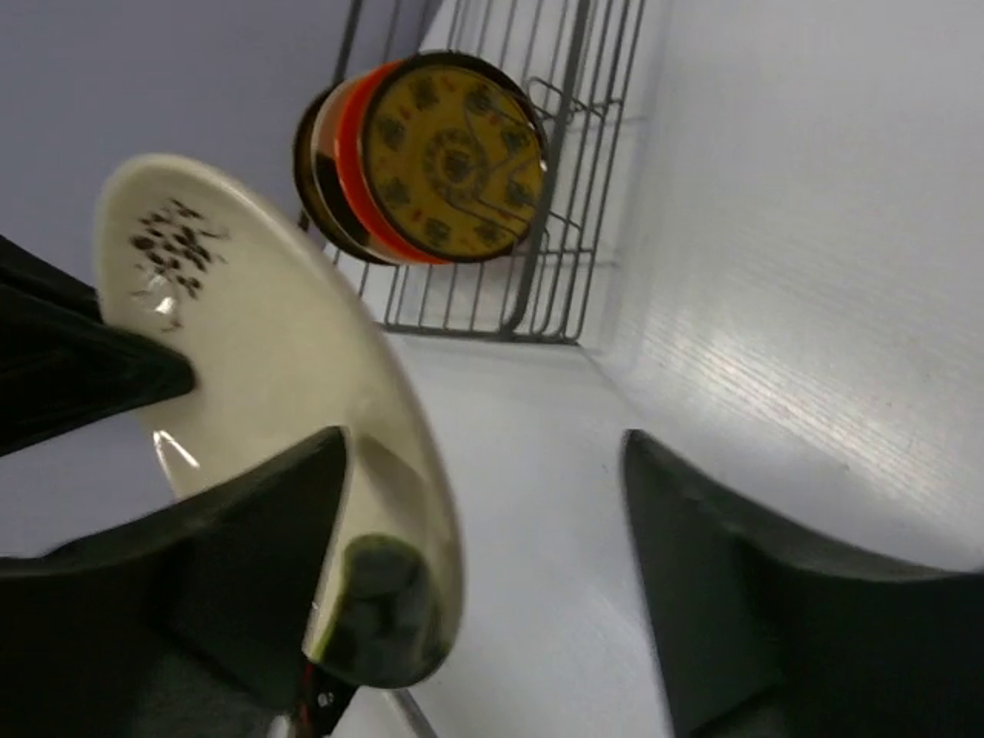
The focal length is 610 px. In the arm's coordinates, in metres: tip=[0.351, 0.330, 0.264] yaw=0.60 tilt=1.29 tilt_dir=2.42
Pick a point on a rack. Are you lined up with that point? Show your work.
Rack: pixel (569, 49)
Where the gripper would land if lowered straight down: (481, 442)
Gap right in the image ≈ -0.100 m (measured in the arm's xy plane; from this camera angle, the point appears right of the landing spot)
Gap up in the image ≈ 0.355 m
Image right, in the arm's axes = (cos(yaw), sin(yaw)) = (cos(0.60), sin(0.60)) = (0.825, 0.565)
Image up, in the arm's axes = (-sin(yaw), cos(yaw)) = (-0.565, 0.825)
Move = gap right · image right + gap up · image up = -0.100 · (0.825, 0.565) + 0.355 · (-0.565, 0.825) = (-0.283, 0.236) m
Goal = tip + move = (0.351, 0.330) + (-0.283, 0.236) = (0.068, 0.566) m
Distance to move = √((-0.283)² + 0.236²) = 0.368 m
Lined up (within 0.02 m)? 0.368 ≥ 0.02, so no
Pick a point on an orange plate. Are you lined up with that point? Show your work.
Orange plate: pixel (349, 126)
Where the gripper would land if lowered straight down: (481, 442)
Gap right in the image ≈ -0.201 m
Gap up in the image ≈ 0.256 m
Image right, in the arm's axes = (cos(yaw), sin(yaw)) = (cos(0.60), sin(0.60)) = (0.825, 0.565)
Image up, in the arm's axes = (-sin(yaw), cos(yaw)) = (-0.565, 0.825)
Move = gap right · image right + gap up · image up = -0.201 · (0.825, 0.565) + 0.256 · (-0.565, 0.825) = (-0.310, 0.098) m
Goal = tip + move = (0.351, 0.330) + (-0.310, 0.098) = (0.041, 0.428) m
Distance to move = √((-0.310)² + 0.098²) = 0.325 m
Lined up (within 0.02 m)? 0.325 ≥ 0.02, so no
